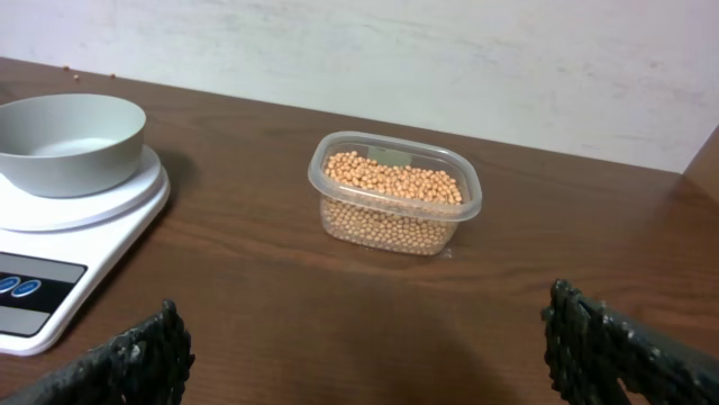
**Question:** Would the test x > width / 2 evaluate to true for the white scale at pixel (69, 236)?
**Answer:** no

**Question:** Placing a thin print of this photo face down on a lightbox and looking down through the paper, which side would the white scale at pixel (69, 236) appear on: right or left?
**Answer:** right

